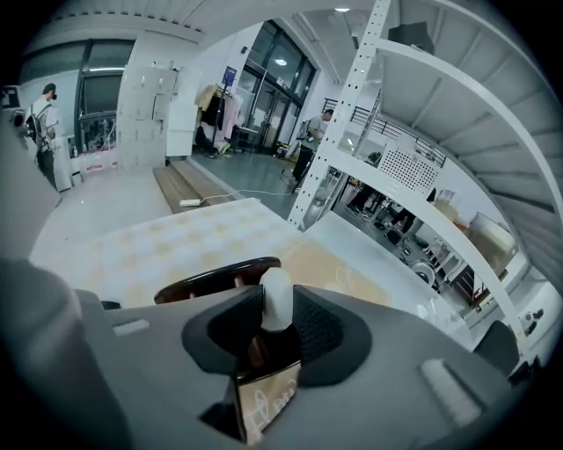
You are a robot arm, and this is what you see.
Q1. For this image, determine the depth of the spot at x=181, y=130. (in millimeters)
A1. 1865 mm

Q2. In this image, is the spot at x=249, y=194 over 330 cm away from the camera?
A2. No

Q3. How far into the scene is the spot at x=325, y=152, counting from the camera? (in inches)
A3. 14.2 in

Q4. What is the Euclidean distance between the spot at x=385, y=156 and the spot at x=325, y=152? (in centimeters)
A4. 45.6 cm

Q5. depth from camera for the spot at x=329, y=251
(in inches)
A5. 15.9 in

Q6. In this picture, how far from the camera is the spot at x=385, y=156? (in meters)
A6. 0.534 m

